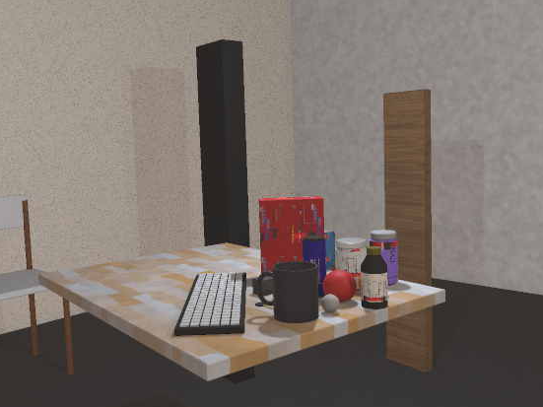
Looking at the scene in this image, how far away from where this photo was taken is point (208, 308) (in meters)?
1.17

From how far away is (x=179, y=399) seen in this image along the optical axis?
2.45 meters

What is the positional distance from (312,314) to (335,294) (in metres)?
0.11

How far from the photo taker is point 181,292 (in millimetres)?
1372

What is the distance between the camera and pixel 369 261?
3.909ft

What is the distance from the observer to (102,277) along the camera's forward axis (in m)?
1.55

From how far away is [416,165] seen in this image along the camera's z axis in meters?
2.58

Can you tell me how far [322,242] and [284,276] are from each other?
0.20 meters

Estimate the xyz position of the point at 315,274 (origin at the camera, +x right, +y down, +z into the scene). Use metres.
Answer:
(0.087, 0.140, 1.129)

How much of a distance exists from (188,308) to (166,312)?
0.214ft

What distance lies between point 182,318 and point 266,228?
1.303 ft

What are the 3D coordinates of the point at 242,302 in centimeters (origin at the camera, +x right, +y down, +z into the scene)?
(-6.1, 21.1, 122.4)

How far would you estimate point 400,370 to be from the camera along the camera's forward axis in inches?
105.98

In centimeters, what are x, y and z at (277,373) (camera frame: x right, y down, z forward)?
(2.7, 79.6, 268.6)

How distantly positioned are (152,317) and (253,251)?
0.69m

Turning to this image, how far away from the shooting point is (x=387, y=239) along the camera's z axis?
1361 millimetres

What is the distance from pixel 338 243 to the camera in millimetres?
1344

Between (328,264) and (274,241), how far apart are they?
0.19m
